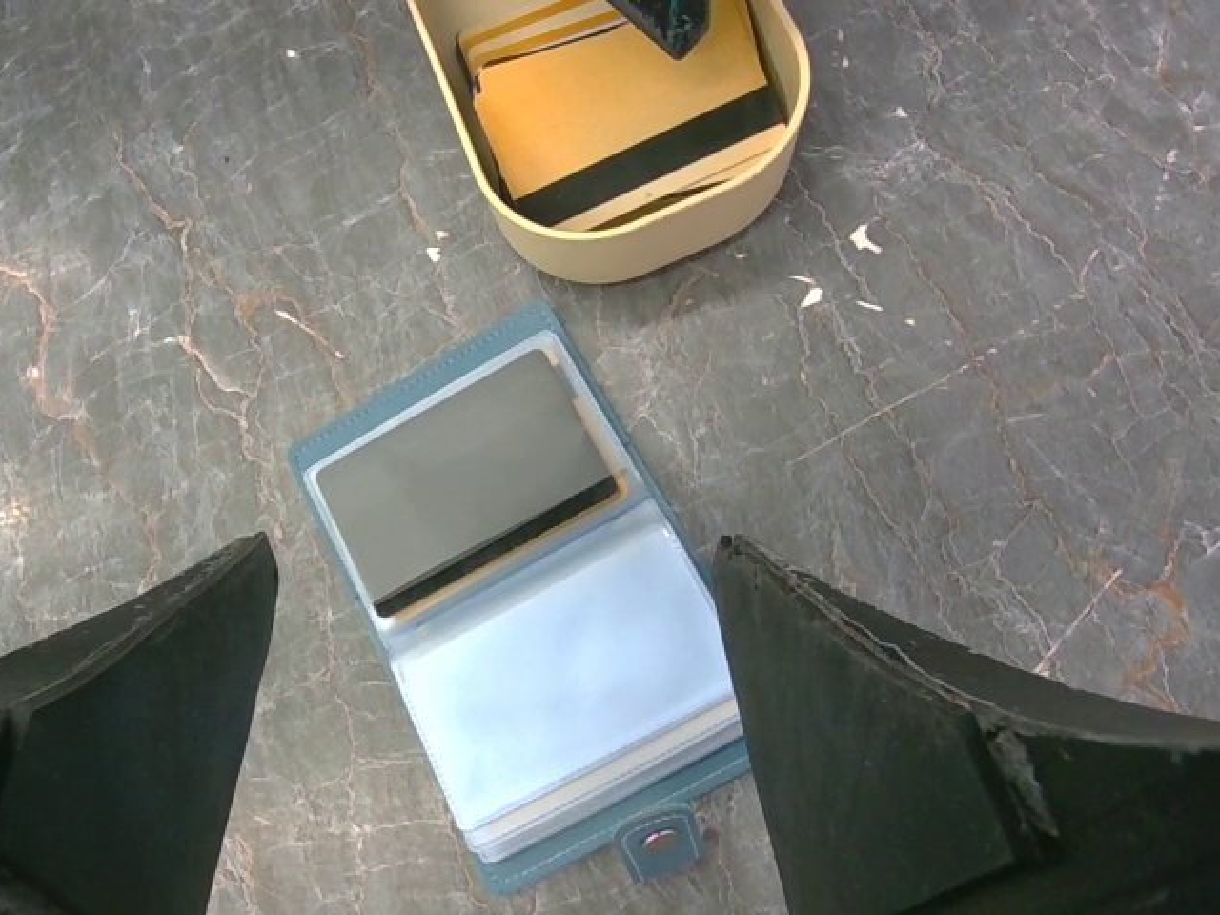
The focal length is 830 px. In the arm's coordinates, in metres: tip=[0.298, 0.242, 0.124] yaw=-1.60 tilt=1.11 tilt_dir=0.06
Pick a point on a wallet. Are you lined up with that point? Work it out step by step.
Wallet: pixel (525, 576)
Going straight down, the gripper lands at: (556, 589)
Gap right in the picture ≈ -0.010 m
Gap up in the picture ≈ 0.005 m
Picture right, in the arm's axes = (cos(yaw), sin(yaw)) = (cos(-1.60), sin(-1.60)) = (-0.029, -1.000)
Picture up, in the arm's axes = (-sin(yaw), cos(yaw)) = (1.000, -0.029)
Move = gap right * picture right + gap up * picture up = -0.010 * (-0.029, -1.000) + 0.005 * (1.000, -0.029) = (0.005, 0.010) m
Goal = tip + move = (0.298, 0.242) + (0.005, 0.010) = (0.303, 0.252) m
Length of the move = sqrt(0.005^2 + 0.010^2) = 0.011 m
Lined up (within 0.02 m)? 0.011 < 0.02, so yes
